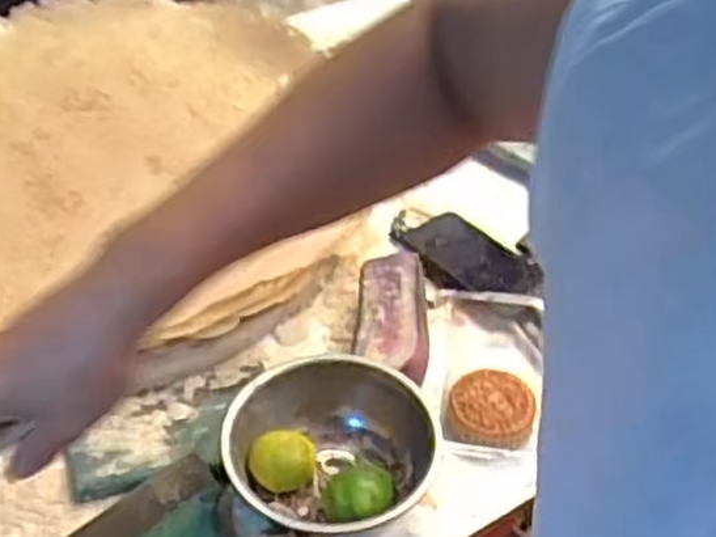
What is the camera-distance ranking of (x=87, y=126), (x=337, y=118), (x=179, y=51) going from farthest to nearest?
1. (x=179, y=51)
2. (x=87, y=126)
3. (x=337, y=118)

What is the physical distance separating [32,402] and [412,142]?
0.224 metres

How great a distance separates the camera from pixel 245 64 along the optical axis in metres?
1.158

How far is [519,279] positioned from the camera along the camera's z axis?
913mm

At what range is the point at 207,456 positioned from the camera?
2.416 feet

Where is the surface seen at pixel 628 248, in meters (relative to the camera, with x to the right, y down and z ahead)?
(0.082, -0.006, 0.275)

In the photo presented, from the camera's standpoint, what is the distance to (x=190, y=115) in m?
1.079

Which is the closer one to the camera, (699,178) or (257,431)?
(699,178)

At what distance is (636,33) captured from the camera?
0.271 metres

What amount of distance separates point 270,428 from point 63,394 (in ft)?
1.118

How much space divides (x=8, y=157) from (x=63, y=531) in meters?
0.455

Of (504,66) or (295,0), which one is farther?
(295,0)

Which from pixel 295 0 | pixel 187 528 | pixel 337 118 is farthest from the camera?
pixel 295 0

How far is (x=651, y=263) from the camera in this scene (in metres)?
0.270

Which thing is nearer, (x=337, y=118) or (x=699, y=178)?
(x=699, y=178)

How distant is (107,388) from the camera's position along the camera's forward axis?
1.424 feet

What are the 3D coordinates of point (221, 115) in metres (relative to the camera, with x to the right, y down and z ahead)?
(-0.162, -0.181, 1.081)

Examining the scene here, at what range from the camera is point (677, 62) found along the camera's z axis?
0.263m

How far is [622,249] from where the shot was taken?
0.908 feet

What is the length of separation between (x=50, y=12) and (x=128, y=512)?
2.436 feet

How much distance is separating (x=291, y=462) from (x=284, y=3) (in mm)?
1390

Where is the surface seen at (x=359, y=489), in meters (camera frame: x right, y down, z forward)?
(0.001, 0.167, 0.690)

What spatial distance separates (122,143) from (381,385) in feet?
1.479
